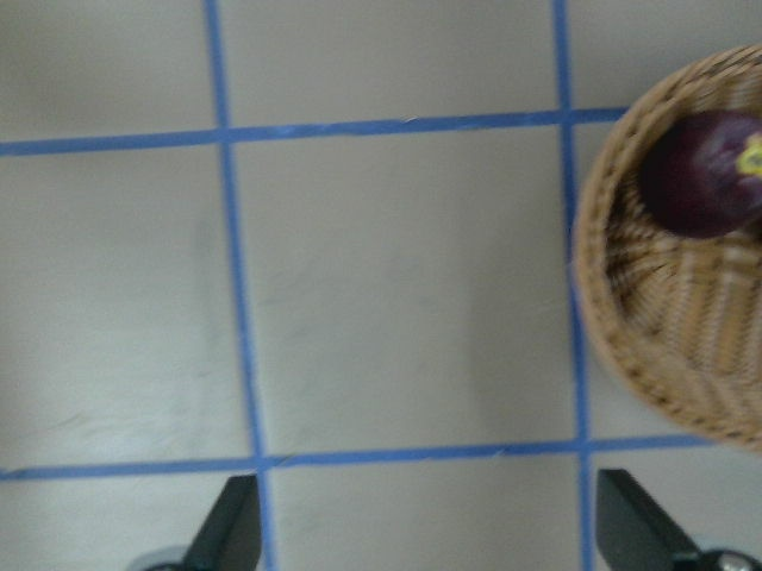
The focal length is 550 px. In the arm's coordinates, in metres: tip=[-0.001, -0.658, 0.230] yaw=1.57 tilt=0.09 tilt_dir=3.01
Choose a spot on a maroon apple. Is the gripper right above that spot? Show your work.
Maroon apple: pixel (704, 173)
Going straight down, the gripper lands at: (400, 362)
Gap right in the image ≈ 0.183 m
Gap up in the image ≈ 0.119 m
Image right, in the arm's axes = (cos(yaw), sin(yaw)) = (cos(1.57), sin(1.57)) = (0.001, 1.000)
Image up, in the arm's axes = (-sin(yaw), cos(yaw)) = (-1.000, 0.001)
Move = gap right × image right + gap up × image up = 0.183 × (0.001, 1.000) + 0.119 × (-1.000, 0.001) = (-0.119, 0.183) m
New position = tip + move = (-0.001, -0.658) + (-0.119, 0.183) = (-0.120, -0.475) m
Distance to move = √((-0.119)² + 0.183²) = 0.218 m
Lined up (within 0.02 m)? 0.218 ≥ 0.02, so no
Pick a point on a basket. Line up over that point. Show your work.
Basket: pixel (649, 345)
Going straight down, the gripper lands at: (400, 362)
Gap right in the image ≈ 0.170 m
Gap up in the image ≈ 0.010 m
Image right, in the arm's axes = (cos(yaw), sin(yaw)) = (cos(1.57), sin(1.57)) = (0.001, 1.000)
Image up, in the arm's axes = (-sin(yaw), cos(yaw)) = (-1.000, 0.001)
Move = gap right × image right + gap up × image up = 0.170 × (0.001, 1.000) + 0.010 × (-1.000, 0.001) = (-0.010, 0.170) m
New position = tip + move = (-0.001, -0.658) + (-0.010, 0.170) = (-0.011, -0.488) m
Distance to move = √((-0.010)² + 0.170²) = 0.170 m
Lined up before moving (within 0.02 m)? 0.170 ≥ 0.02, so no
